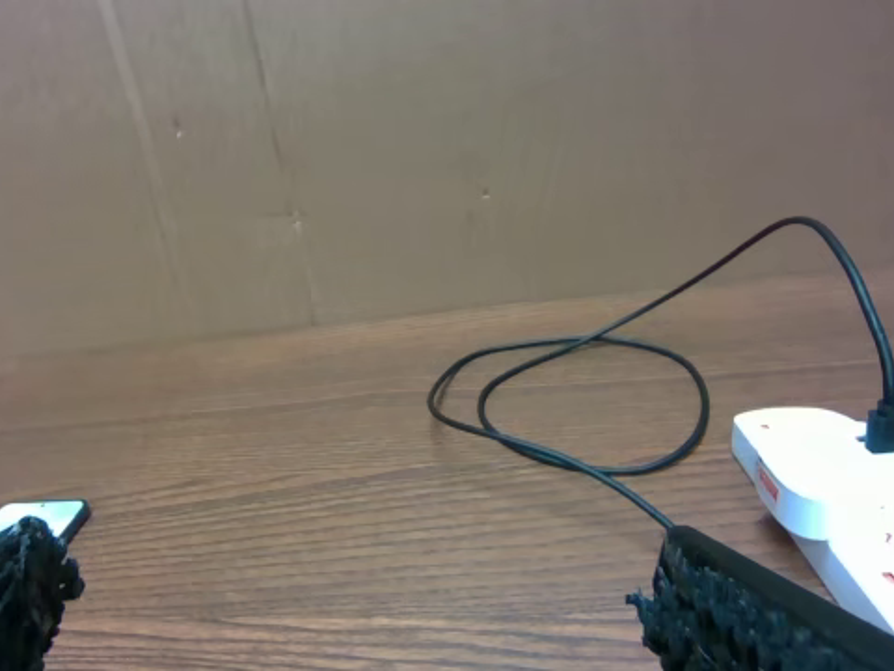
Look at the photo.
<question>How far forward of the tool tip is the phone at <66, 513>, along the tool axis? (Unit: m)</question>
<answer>0.253 m</answer>
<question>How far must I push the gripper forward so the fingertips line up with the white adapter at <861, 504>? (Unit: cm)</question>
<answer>13.1 cm</answer>
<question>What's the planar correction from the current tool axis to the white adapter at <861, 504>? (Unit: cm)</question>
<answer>Right: 21.0 cm, down: 10.1 cm</answer>
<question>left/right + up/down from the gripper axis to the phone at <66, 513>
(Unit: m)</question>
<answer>Left: 0.209 m, down: 0.215 m</answer>
